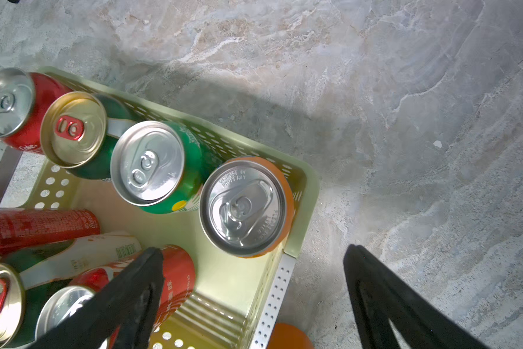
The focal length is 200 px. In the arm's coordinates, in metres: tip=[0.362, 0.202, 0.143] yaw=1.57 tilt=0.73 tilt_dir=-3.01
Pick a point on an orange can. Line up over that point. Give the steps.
Orange can: pixel (244, 207)
Going straight down, the gripper lands at: (265, 255)
Offset right in the image ≈ -0.006 m
Offset up in the image ≈ 0.037 m
Image right, in the arm's axes = (cos(yaw), sin(yaw)) = (cos(1.57), sin(1.57)) = (0.001, 1.000)
Image up, in the arm's axes = (-sin(yaw), cos(yaw)) = (-1.000, 0.001)
Move = offset right × image right + offset up × image up = -0.006 × (0.001, 1.000) + 0.037 × (-1.000, 0.001) = (-0.037, -0.006) m
Goal = tip + move = (0.362, 0.202) + (-0.037, -0.006) = (0.325, 0.196) m
Distance to move = √((-0.037)² + (-0.006)²) = 0.037 m
Lined up already (within 0.02 m)? 0.037 ≥ 0.02, so no
